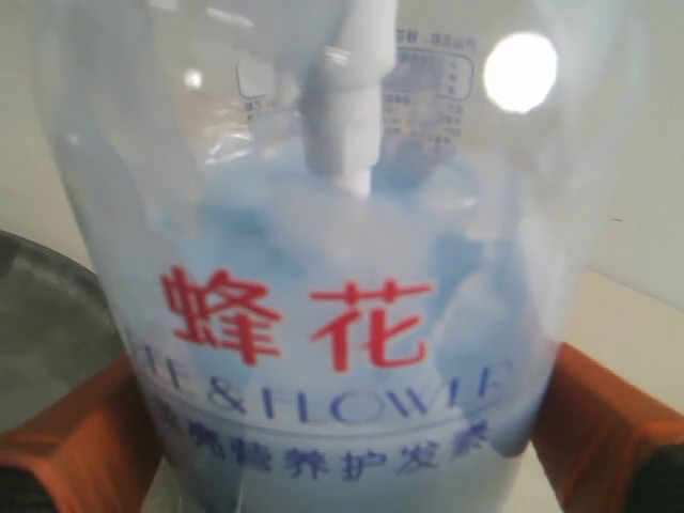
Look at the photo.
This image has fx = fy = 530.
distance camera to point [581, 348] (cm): 33
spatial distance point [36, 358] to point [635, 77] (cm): 36
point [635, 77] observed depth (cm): 33
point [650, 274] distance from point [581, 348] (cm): 11
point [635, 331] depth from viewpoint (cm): 36
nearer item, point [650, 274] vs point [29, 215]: point [29, 215]
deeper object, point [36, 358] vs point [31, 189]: point [31, 189]
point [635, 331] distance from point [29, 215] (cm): 38
